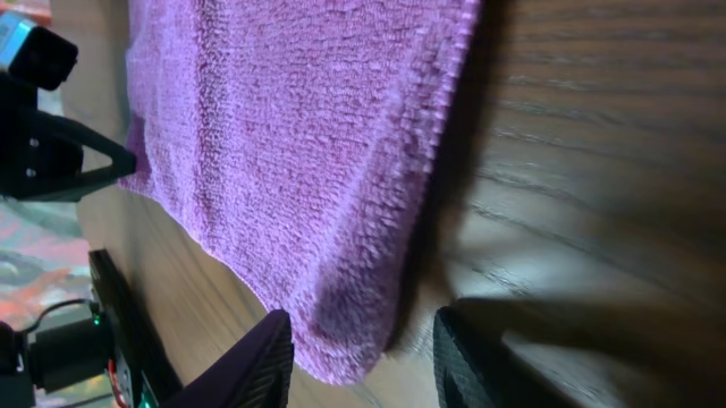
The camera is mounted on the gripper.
Query: Robot, is the purple cloth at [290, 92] under 4 cm from your finger tips? Write 1 for yes and 0 for no.
Result: 0
